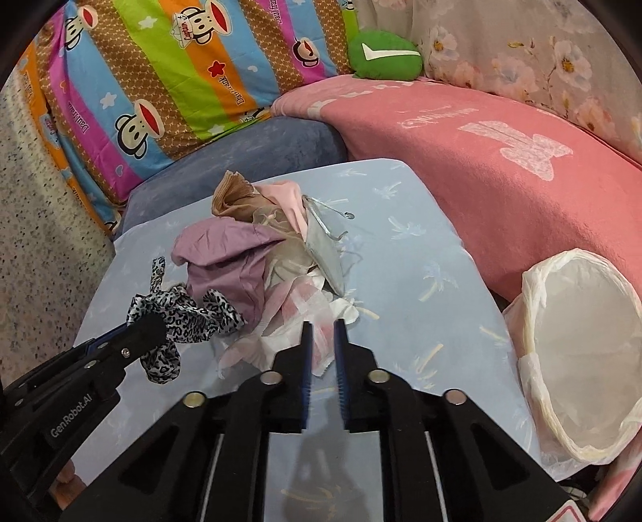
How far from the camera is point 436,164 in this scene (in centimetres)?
38.7

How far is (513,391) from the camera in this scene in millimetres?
140

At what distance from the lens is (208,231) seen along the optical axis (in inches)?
7.26

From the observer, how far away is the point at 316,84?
0.854 m

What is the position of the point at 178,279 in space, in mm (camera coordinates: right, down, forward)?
(-206, 13, 312)

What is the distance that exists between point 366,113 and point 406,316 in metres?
0.526

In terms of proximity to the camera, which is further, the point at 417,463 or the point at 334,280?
the point at 334,280

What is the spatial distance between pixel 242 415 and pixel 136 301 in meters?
0.103

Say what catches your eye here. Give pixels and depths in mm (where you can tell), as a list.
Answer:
- thin white-pink wrapper [297,325]
- pink blanket [501,169]: 282 mm
- white-lined trash bin [577,349]

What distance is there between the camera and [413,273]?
0.243 m

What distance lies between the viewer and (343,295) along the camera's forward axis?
0.787 feet

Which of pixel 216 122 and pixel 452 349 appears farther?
pixel 216 122

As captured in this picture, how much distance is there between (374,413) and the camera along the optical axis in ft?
0.224

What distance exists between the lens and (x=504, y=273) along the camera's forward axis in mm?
343

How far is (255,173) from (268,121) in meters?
0.390

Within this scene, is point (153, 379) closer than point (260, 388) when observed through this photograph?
No

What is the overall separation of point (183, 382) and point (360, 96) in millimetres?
818

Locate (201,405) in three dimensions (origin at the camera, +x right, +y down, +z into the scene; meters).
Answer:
(-0.039, 0.043, 0.064)
